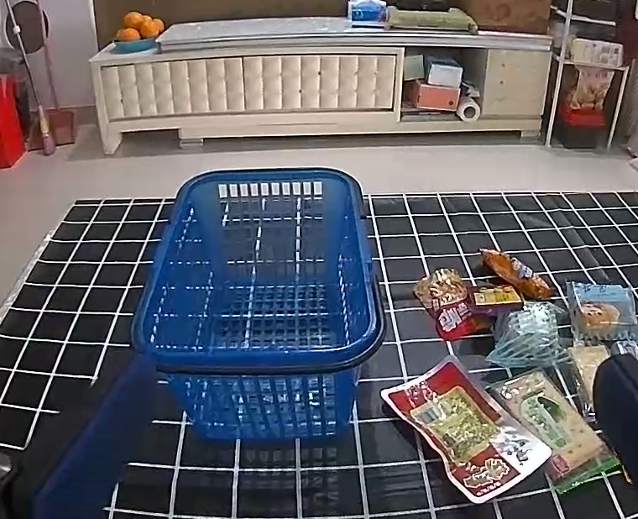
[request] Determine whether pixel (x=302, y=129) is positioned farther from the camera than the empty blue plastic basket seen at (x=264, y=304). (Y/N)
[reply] Y
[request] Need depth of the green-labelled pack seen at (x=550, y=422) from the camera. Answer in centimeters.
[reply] 40.8 cm
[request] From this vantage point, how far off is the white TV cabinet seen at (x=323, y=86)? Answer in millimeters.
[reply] 1791 mm
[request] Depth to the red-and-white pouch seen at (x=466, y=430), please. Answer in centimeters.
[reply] 41.7 cm
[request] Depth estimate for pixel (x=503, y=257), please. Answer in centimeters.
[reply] 58.4 cm
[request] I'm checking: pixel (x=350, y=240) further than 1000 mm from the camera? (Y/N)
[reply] N
